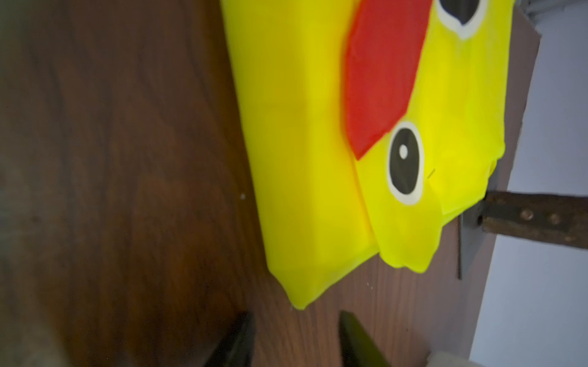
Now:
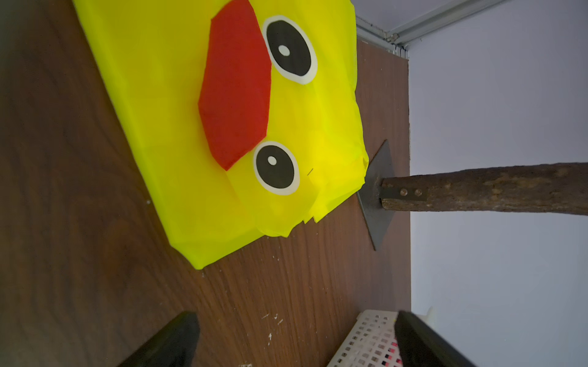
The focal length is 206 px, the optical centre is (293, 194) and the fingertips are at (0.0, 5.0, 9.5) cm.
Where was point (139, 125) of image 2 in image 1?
[258, 70]
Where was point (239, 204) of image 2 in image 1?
[364, 214]
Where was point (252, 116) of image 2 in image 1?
[401, 78]
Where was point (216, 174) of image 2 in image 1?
[344, 164]
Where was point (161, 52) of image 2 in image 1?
out of view
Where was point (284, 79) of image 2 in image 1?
[441, 27]
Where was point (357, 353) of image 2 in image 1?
out of view
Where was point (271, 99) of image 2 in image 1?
[422, 55]
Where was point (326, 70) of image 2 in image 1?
[490, 21]
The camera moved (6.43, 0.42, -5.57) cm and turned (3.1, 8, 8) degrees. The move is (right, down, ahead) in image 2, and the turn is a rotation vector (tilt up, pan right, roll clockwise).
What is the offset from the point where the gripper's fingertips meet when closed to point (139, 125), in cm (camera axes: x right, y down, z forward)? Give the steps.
Same point in image 1: (258, 70)
Lens distortion: small
Without the rotation = (258, 70) rotated by (-3.1, -8, -8) degrees = (213, 88)
Shift in x = 213 - 139 = 74 px
Pixels from centre = 213 - 293 = -80 px
Depth = (focal length · move right - pixels from centre · move ahead) / shift = (206 · 6.43 - (-80) · (-5.57)) / 74 = (1324.58 - 445.6) / 74 = 878.98 / 74 = 11.9 cm
Right of the camera ≈ -8.9 cm
Down from the camera ≈ -3.7 cm
From the fingertips = (right, down, depth) - fingertips = (-8.9, -3.7, 11.9) - (0.0, 5.0, 9.5) = (-8.9, -8.7, 2.4) cm
Would closing now pinch that exact spot? no
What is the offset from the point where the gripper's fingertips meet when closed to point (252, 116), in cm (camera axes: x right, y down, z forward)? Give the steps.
Same point in image 1: (401, 78)
Lens distortion: small
Without the rotation = (401, 78) rotated by (-3.1, -8, -8) degrees = (350, 87)
Shift in x = 350 - 252 = 98 px
Pixels from centre = 350 - 293 = 57 px
Depth = (focal length · move right - pixels from centre · move ahead) / shift = (206 · 6.43 - 57 · (-5.57)) / 98 = (1324.58 - (-317.49)) / 98 = 1642.07 / 98 = 16.8 cm
Right of the camera ≈ -3.3 cm
Down from the camera ≈ -5.9 cm
From the fingertips = (right, down, depth) - fingertips = (-3.3, -5.9, 16.8) - (0.0, 5.0, 9.5) = (-3.3, -10.9, 7.3) cm
Would closing now pinch that exact spot? no
